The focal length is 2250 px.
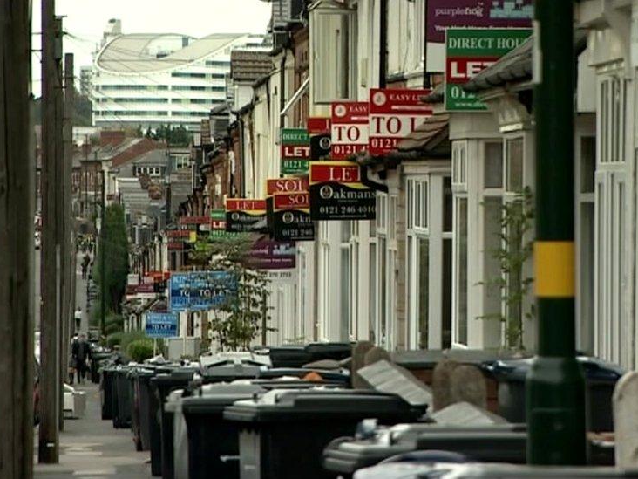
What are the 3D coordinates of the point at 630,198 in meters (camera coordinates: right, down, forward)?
(2.16, -0.28, 15.61)

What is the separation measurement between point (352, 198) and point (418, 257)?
5.21 meters

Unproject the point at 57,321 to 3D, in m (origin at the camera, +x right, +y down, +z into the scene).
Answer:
(-4.92, 1.54, 42.22)

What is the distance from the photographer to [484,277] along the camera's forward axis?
24578 millimetres

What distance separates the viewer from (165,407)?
2003 centimetres

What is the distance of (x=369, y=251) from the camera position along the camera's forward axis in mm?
36031

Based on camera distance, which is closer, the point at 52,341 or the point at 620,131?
the point at 620,131

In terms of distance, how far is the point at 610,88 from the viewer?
16828 millimetres

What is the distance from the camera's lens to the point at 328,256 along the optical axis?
137 feet

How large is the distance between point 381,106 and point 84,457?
10.4 metres

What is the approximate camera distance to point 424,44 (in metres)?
26.0

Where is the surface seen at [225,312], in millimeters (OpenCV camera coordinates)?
(-2142, 1674, 51375)

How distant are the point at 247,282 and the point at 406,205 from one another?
18397mm

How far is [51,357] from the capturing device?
39.2 metres

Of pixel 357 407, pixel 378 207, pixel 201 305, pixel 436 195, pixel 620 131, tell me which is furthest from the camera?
pixel 201 305

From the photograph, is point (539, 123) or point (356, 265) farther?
point (356, 265)

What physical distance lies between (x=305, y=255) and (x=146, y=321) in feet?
68.2

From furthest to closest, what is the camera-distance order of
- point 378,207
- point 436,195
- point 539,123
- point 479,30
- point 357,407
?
point 378,207, point 436,195, point 479,30, point 357,407, point 539,123

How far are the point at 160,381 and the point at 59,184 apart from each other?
16.4 m

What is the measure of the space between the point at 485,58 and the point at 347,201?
37.1 feet

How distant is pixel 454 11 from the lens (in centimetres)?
2495

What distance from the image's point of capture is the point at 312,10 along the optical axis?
41.8 meters

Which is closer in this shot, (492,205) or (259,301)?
(492,205)
